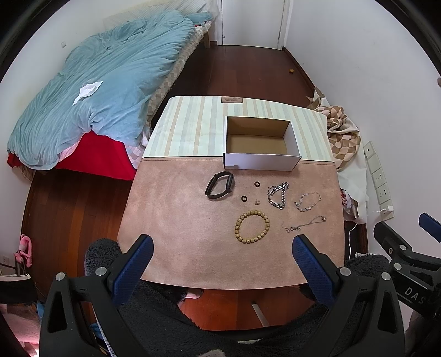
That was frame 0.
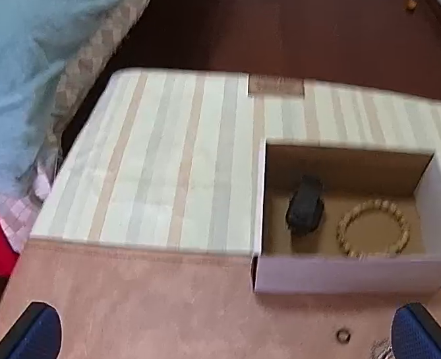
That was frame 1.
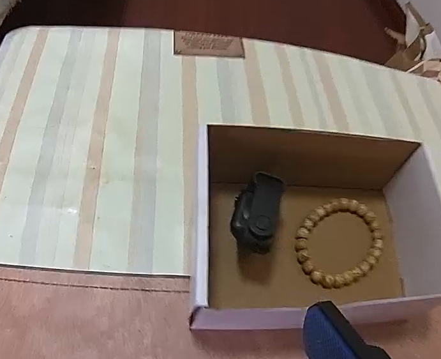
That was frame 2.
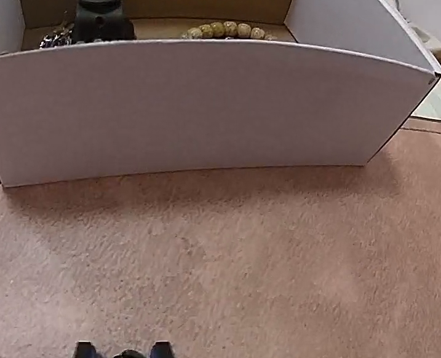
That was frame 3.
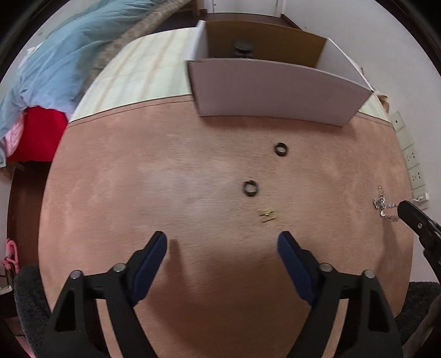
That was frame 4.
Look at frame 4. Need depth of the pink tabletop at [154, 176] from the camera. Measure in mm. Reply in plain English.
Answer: Roughly 148 millimetres.
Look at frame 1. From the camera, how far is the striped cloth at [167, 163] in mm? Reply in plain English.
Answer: The striped cloth at [167, 163] sits about 453 millimetres away.
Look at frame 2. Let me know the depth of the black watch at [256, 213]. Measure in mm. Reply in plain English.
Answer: 245 millimetres from the camera.
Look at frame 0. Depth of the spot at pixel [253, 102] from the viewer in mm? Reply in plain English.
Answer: About 536 millimetres.
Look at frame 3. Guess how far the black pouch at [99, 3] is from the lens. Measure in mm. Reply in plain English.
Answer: It's 134 millimetres away.
